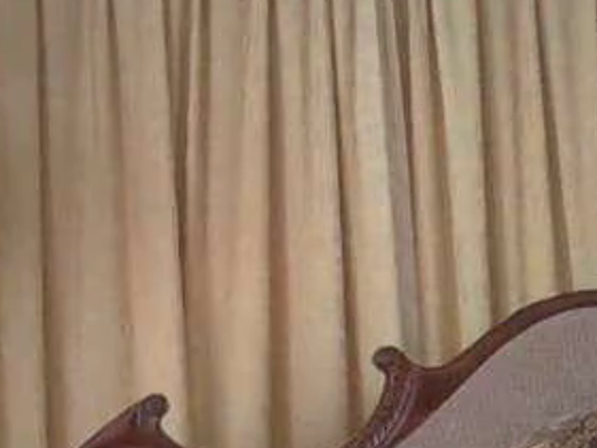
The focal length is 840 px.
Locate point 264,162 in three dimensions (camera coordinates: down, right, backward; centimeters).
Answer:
(-18.0, -10.5, -251.7)

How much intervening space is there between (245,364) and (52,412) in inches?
22.89

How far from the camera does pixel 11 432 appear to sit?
2317 mm

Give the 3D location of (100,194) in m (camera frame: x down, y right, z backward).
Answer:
(-0.086, -0.581, -2.433)

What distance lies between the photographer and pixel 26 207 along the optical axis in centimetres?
238.8

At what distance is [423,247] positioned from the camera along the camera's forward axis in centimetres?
258.9

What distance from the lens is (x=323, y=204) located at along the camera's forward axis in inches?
98.97

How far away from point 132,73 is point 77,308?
711mm

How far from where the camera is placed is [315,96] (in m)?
2.554

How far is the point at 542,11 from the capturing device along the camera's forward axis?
2739mm

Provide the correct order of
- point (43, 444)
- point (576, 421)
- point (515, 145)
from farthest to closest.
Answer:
point (515, 145)
point (43, 444)
point (576, 421)

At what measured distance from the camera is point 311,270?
2.493 meters

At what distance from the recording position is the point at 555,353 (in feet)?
6.549

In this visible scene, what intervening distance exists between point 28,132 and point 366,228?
1.029m

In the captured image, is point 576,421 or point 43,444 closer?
point 576,421

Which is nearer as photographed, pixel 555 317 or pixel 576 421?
pixel 576 421

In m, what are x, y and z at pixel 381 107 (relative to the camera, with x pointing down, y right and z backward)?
(-0.343, 0.241, -2.565)

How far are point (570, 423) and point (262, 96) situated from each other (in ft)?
4.239

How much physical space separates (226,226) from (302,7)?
69.6cm

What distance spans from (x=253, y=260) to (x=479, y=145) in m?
0.777

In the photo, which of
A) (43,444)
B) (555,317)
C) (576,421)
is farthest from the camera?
(43,444)

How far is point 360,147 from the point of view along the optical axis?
2548 mm
